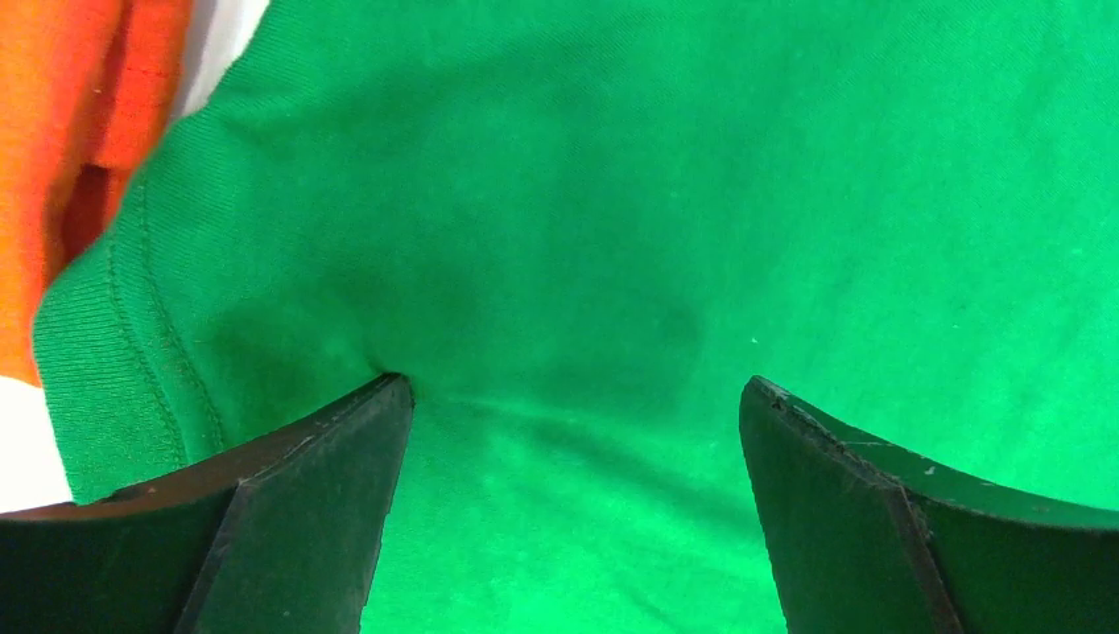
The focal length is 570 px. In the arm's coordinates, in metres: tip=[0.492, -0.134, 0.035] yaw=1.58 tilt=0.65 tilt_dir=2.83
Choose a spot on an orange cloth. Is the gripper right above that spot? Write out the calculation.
Orange cloth: pixel (91, 52)
Where the gripper would land: (559, 376)
Gap right in the picture: about -0.090 m
Gap up in the picture: about 0.077 m
Picture right, in the arm's axes = (cos(yaw), sin(yaw)) = (cos(1.58), sin(1.58)) = (-0.009, 1.000)
Picture up, in the arm's axes = (-sin(yaw), cos(yaw)) = (-1.000, -0.009)
Move = gap right * picture right + gap up * picture up = -0.090 * (-0.009, 1.000) + 0.077 * (-1.000, -0.009) = (-0.076, -0.091) m
Target = tip + move = (0.492, -0.134) + (-0.076, -0.091) = (0.416, -0.225) m
Distance to move = sqrt((-0.076)^2 + (-0.091)^2) = 0.119 m
Lined up (within 0.02 m)? 0.119 >= 0.02, so no
